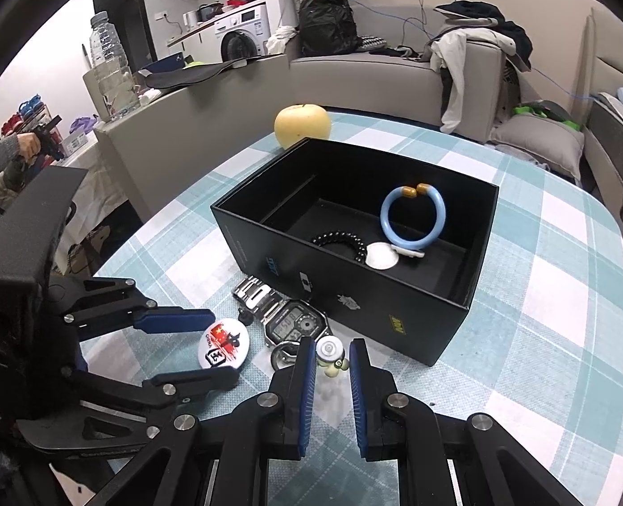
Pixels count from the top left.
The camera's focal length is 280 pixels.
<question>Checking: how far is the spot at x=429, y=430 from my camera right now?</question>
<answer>5.5 cm</answer>
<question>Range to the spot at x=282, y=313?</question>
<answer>18.4 cm</answer>
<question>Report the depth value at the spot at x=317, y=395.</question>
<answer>15.6 cm</answer>
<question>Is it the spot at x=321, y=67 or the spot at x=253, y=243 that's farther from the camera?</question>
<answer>the spot at x=321, y=67</answer>
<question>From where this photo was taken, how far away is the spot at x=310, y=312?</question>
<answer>18.2 cm</answer>
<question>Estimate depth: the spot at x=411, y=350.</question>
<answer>15.5 cm</answer>
